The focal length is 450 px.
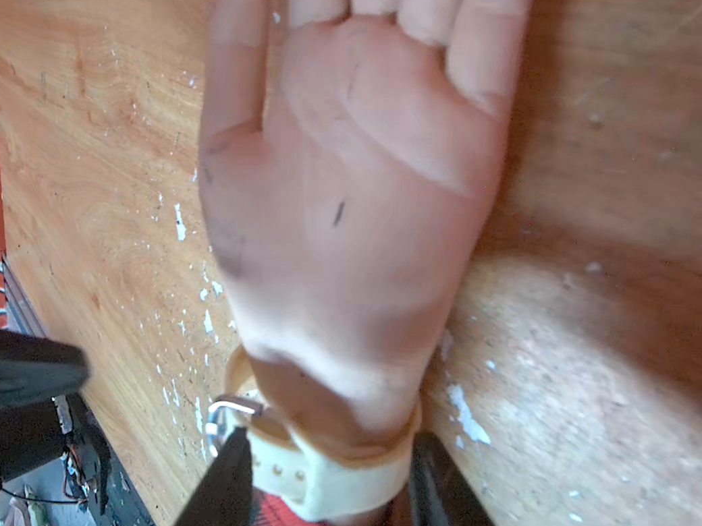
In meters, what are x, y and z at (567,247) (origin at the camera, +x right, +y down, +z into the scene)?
(0.053, -0.004, 0.114)

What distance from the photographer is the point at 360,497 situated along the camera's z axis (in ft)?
0.40

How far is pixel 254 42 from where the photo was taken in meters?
0.12

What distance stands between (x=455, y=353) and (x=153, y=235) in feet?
0.68

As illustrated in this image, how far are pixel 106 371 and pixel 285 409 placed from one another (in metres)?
0.32

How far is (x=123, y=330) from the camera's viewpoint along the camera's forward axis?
13.32 inches

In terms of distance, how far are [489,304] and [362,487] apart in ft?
0.18

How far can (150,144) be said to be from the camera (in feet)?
0.85

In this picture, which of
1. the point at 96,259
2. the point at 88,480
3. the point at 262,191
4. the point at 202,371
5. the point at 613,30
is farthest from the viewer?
the point at 88,480

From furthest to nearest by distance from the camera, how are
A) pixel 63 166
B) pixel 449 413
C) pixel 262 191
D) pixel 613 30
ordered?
pixel 63 166
pixel 449 413
pixel 262 191
pixel 613 30

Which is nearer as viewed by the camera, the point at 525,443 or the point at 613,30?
the point at 613,30

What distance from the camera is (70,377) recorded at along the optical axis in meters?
0.10

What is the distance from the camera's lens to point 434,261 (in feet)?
0.36

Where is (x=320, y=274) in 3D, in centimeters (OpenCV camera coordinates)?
(-0.8, 0.2, 11.5)

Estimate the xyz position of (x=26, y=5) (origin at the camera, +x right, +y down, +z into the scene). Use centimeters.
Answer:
(-30.4, -22.5, 38.6)

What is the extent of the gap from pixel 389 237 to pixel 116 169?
0.26 metres

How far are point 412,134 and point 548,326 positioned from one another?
0.06 metres

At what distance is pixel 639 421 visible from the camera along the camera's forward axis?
0.370 feet

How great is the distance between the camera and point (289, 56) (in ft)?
0.39

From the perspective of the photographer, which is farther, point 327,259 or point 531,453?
point 531,453

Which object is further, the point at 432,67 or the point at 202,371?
the point at 202,371

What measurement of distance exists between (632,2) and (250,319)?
0.379ft

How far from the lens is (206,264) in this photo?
0.24 metres
